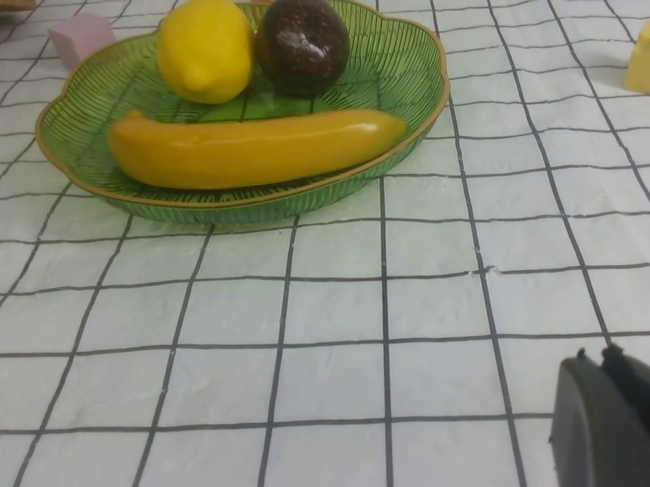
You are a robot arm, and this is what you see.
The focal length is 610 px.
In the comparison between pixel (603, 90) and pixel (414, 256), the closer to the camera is pixel (414, 256).
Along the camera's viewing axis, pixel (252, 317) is 11.7 inches out.
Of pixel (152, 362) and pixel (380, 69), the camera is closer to pixel (152, 362).
